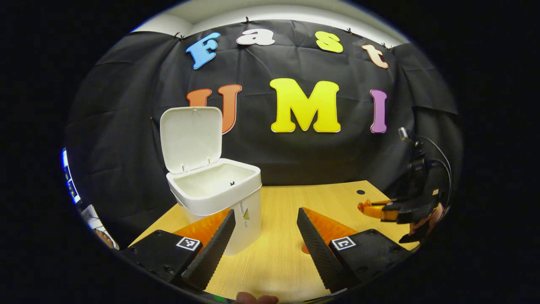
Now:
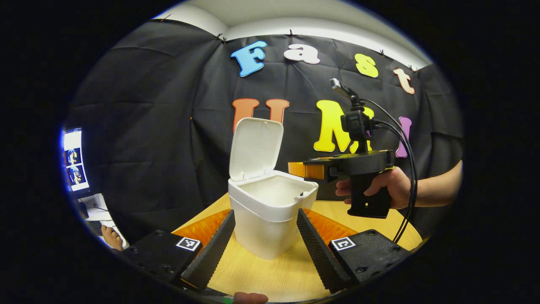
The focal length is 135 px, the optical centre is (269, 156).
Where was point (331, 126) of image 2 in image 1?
[289, 104]
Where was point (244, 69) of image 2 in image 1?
[197, 61]
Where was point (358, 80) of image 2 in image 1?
[319, 56]
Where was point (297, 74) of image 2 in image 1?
[250, 58]
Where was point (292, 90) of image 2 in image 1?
[244, 74]
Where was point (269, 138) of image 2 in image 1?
[204, 126]
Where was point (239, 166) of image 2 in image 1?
[178, 159]
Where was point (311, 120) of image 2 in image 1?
[266, 100]
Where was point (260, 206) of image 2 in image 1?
[185, 198]
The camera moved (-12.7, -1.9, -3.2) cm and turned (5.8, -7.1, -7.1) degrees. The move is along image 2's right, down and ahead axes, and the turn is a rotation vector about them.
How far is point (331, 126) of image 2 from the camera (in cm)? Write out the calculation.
Match in image 1: (289, 104)
Lens distortion: too large to triangulate
Estimated depth ≈ 63.2 cm
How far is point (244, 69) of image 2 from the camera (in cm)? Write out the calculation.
Match in image 1: (197, 61)
Lens distortion: too large to triangulate
Estimated depth ≈ 67.5 cm
